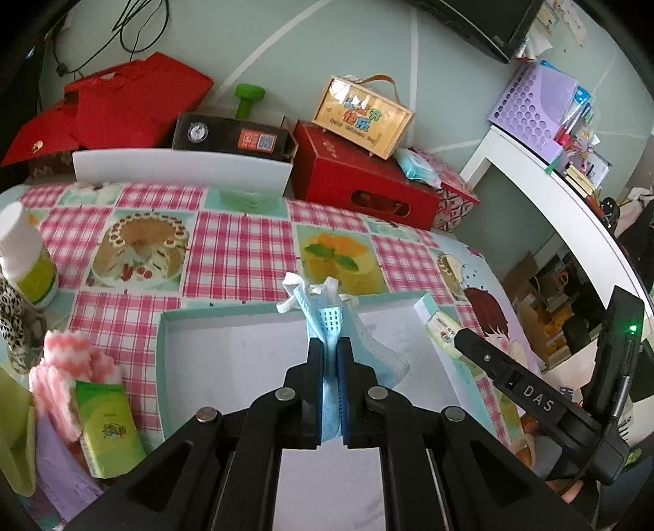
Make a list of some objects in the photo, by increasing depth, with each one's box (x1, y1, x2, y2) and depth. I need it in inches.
1. white shallow tray: [156, 292, 482, 531]; 7.3 in
2. black box: [172, 113, 297, 162]; 11.0 in
3. red cardboard box: [290, 121, 439, 230]; 16.4 in
4. green dumbbell: [234, 84, 266, 120]; 16.8 in
5. wooden box with handle: [312, 74, 414, 160]; 17.9 in

